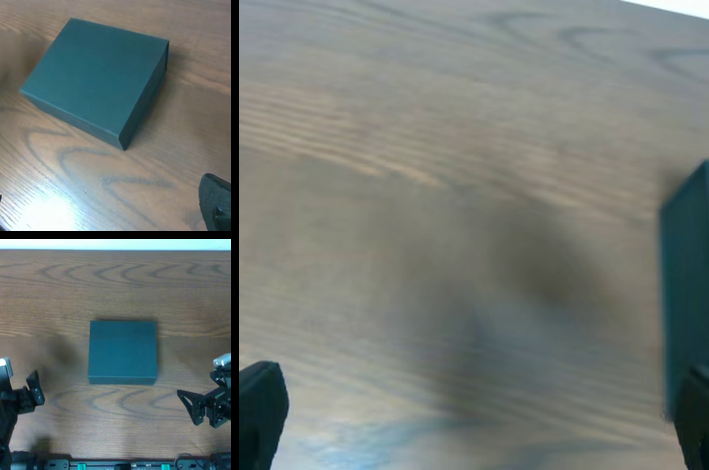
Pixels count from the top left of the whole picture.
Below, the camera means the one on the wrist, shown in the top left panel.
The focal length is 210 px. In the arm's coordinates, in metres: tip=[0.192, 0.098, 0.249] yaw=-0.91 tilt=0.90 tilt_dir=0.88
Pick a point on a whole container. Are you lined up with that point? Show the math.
Whole container: pixel (93, 81)
Where the gripper would land, going straight down: (138, 206)
Offset right in the image ≈ -0.050 m
Offset up in the image ≈ 0.182 m
Image right, in the arm's axes = (cos(yaw), sin(yaw)) = (cos(-0.91), sin(-0.91)) = (0.614, -0.790)
Image up, in the arm's axes = (-sin(yaw), cos(yaw)) = (0.790, 0.614)
Move = offset right × image right + offset up × image up = -0.050 × (0.614, -0.790) + 0.182 × (0.790, 0.614) = (0.113, 0.151) m
Target = tip + move = (0.192, 0.098) + (0.113, 0.151) = (0.305, 0.249) m
Length of the move = √(0.113² + 0.151²) = 0.189 m
Lined up (within 0.02 m)? 0.189 ≥ 0.02, so no
